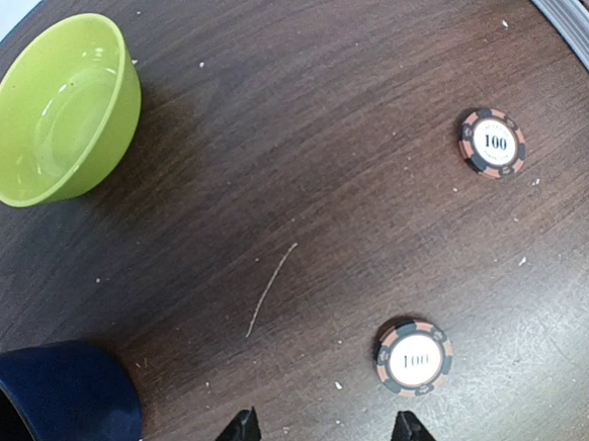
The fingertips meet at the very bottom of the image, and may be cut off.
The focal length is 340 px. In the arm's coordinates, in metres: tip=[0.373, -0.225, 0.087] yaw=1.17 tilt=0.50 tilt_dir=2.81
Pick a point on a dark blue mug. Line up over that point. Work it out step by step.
Dark blue mug: at (64, 403)
Going straight down, the gripper lands at: (330, 365)
Offset right in the picture ≈ -0.115 m
Offset up in the picture ≈ -0.013 m
Picture right, in the arm's axes = (cos(yaw), sin(yaw)) = (cos(1.17), sin(1.17)) = (0.390, 0.921)
Picture up, in the arm's axes = (-sin(yaw), cos(yaw)) = (-0.921, 0.390)
Move = offset right × picture right + offset up × picture up = -0.115 × (0.390, 0.921) + (-0.013) × (-0.921, 0.390) = (-0.033, -0.111) m
Goal = tip + move = (0.373, -0.225) + (-0.033, -0.111) = (0.340, -0.336) m
Distance to move = √((-0.033)² + (-0.111)²) = 0.116 m
Already lined up (within 0.02 m)? 0.116 ≥ 0.02, so no
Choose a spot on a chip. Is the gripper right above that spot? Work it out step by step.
Chip: at (415, 350)
Going straight down, the gripper lands at: (330, 365)
Offset right in the picture ≈ 0.043 m
Offset up in the picture ≈ 0.009 m
Picture right, in the arm's axes = (cos(yaw), sin(yaw)) = (cos(1.17), sin(1.17)) = (0.390, 0.921)
Picture up, in the arm's axes = (-sin(yaw), cos(yaw)) = (-0.921, 0.390)
Move = offset right × picture right + offset up × picture up = 0.043 × (0.390, 0.921) + 0.009 × (-0.921, 0.390) = (0.008, 0.043) m
Goal = tip + move = (0.373, -0.225) + (0.008, 0.043) = (0.381, -0.182) m
Distance to move = √(0.008² + 0.043²) = 0.044 m
Lined up (within 0.02 m)? 0.044 ≥ 0.02, so no
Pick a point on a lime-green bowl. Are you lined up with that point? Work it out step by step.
Lime-green bowl: at (64, 112)
Going straight down, the gripper lands at: (330, 365)
Offset right in the picture ≈ -0.173 m
Offset up in the picture ≈ 0.148 m
Picture right, in the arm's axes = (cos(yaw), sin(yaw)) = (cos(1.17), sin(1.17)) = (0.390, 0.921)
Picture up, in the arm's axes = (-sin(yaw), cos(yaw)) = (-0.921, 0.390)
Move = offset right × picture right + offset up × picture up = -0.173 × (0.390, 0.921) + 0.148 × (-0.921, 0.390) = (-0.204, -0.102) m
Goal = tip + move = (0.373, -0.225) + (-0.204, -0.102) = (0.169, -0.327) m
Distance to move = √((-0.204)² + (-0.102)²) = 0.228 m
Lined up (within 0.02 m)? 0.228 ≥ 0.02, so no
